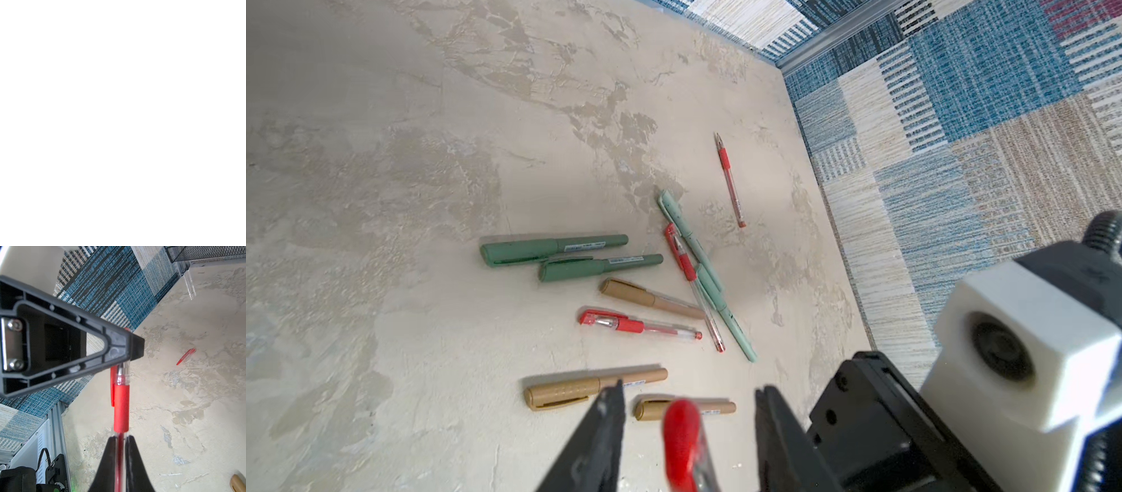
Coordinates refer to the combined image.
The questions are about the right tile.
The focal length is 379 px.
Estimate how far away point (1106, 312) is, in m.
0.10
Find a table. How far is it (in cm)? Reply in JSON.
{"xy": [345, 156], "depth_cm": 24.6}
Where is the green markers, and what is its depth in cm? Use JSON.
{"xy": [554, 250], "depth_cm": 32.0}
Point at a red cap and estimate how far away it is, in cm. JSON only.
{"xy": [689, 450], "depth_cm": 8.4}
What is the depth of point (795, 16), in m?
0.77
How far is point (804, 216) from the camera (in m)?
0.73
